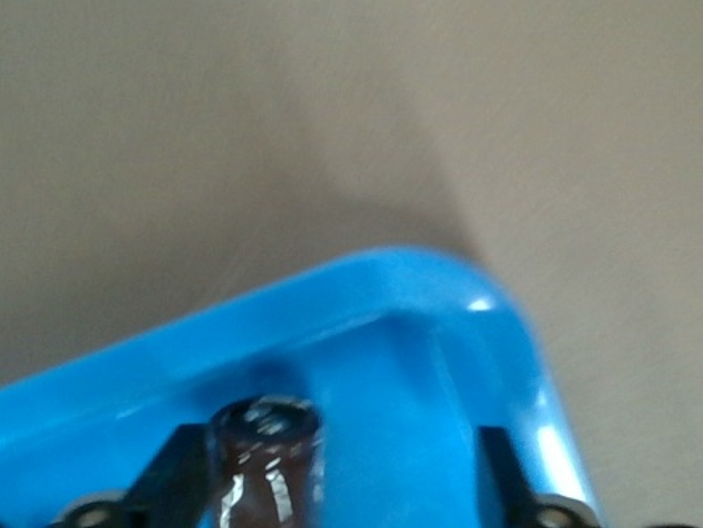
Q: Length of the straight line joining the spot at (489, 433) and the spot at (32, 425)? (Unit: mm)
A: 107
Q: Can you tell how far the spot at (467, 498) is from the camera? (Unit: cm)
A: 18.0
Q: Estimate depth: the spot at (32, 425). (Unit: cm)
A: 14.8
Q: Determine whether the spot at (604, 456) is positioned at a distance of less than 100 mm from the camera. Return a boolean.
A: false
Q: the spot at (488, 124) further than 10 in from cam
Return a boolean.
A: false
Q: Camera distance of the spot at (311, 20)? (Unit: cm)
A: 16.1
